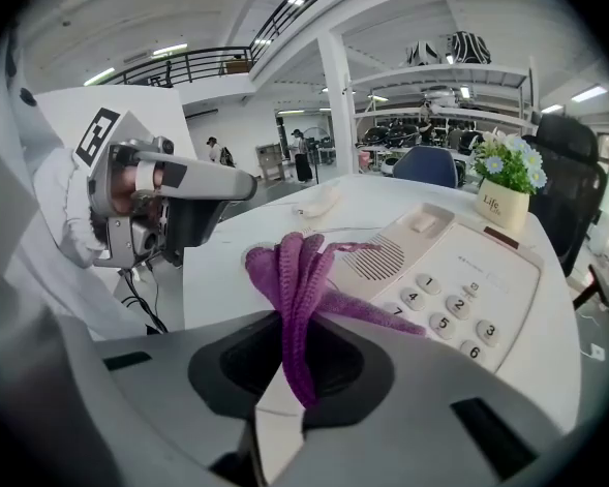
**Question:** I'm trying to tell which is farther from the camera, point column 263, row 185 or the bunched purple cloth @ column 301, row 276.
**Answer:** point column 263, row 185

**Question:** distance point column 423, row 151 and the bunched purple cloth @ column 301, row 276
Give it in mm. No need to be exact. Number only.
**Answer:** 1238

**Question:** Which of point column 423, row 151 and point column 321, row 283 is at the front, depth-wise?
**Answer:** point column 321, row 283

